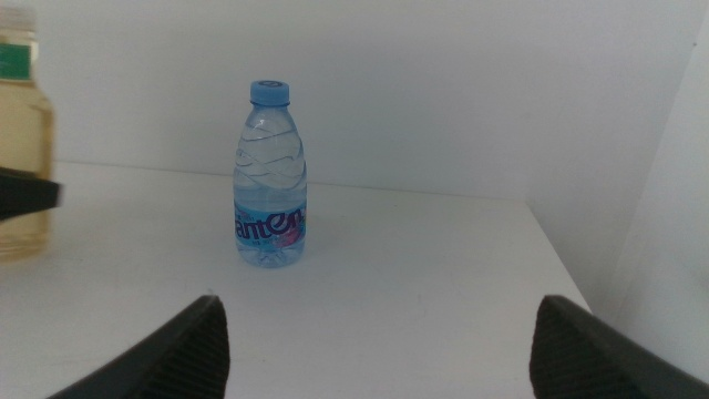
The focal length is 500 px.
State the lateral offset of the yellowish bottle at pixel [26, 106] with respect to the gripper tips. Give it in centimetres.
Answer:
Close to 27.5 cm to the left.
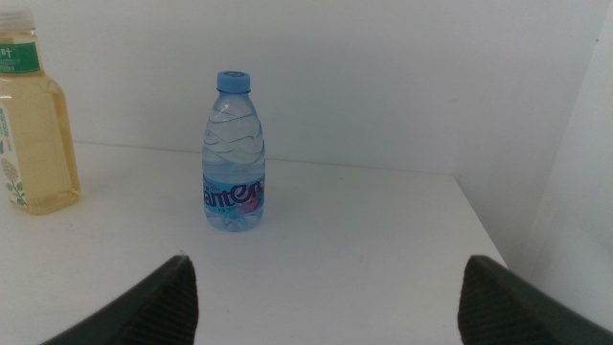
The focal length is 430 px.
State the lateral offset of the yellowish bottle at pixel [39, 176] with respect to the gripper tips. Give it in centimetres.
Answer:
Close to 28.1 cm to the left.
